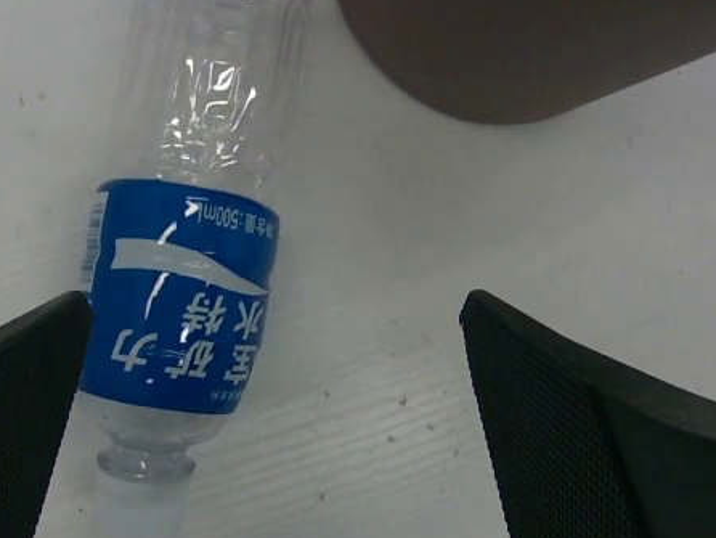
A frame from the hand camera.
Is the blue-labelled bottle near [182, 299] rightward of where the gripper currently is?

Nope.

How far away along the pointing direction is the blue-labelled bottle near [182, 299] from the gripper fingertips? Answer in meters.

Something like 0.029 m.

